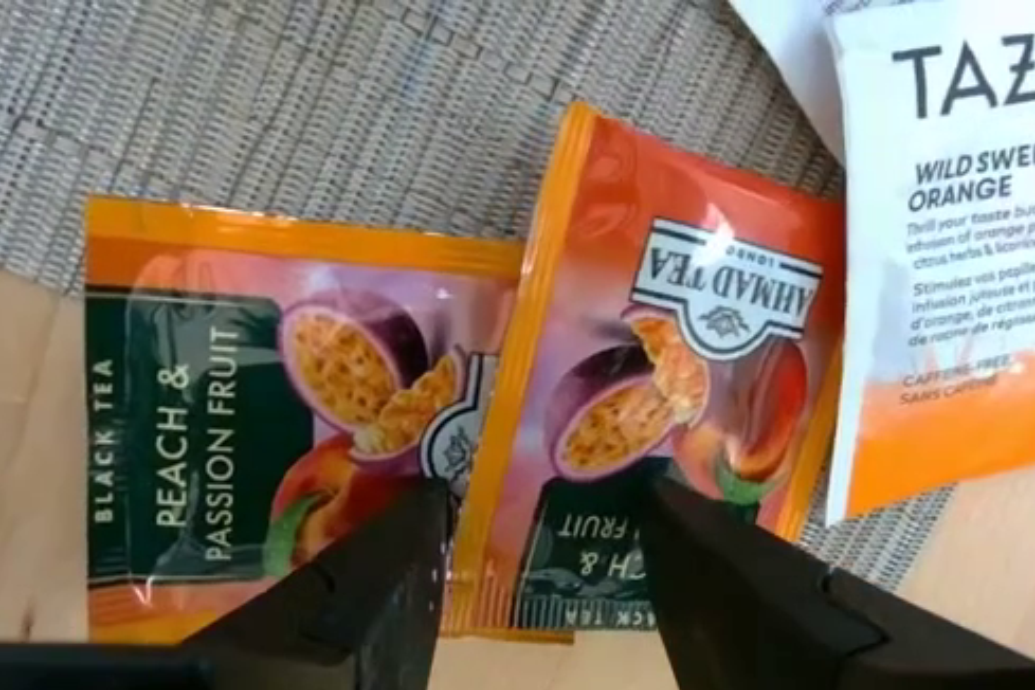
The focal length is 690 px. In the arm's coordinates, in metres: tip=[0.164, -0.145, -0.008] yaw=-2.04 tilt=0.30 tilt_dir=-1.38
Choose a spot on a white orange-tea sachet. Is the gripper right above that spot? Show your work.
White orange-tea sachet: pixel (991, 233)
Spot straight below the gripper: (522, 507)
Gap right in the image ≈ 0.075 m
Gap up in the image ≈ 0.042 m
Image right, in the arm's axes = (cos(yaw), sin(yaw)) = (cos(-2.04), sin(-2.04)) = (-0.452, -0.892)
Image up, in the arm's axes = (-sin(yaw), cos(yaw)) = (0.892, -0.452)
Move = gap right × image right + gap up × image up = 0.075 × (-0.452, -0.892) + 0.042 × (0.892, -0.452) = (0.004, -0.086) m
Target = tip + move = (0.164, -0.145) + (0.004, -0.086) = (0.168, -0.231) m
Distance to move = √(0.004² + (-0.086)²) = 0.086 m
Lined up (within 0.02 m)? 0.086 ≥ 0.02, so no
